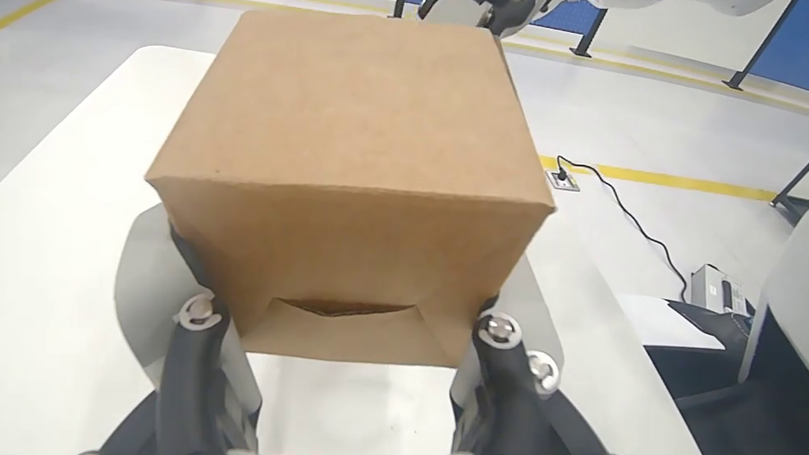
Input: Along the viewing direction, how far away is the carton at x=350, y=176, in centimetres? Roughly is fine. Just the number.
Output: 8
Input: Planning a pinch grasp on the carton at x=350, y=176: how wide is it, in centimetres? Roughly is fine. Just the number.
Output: 8
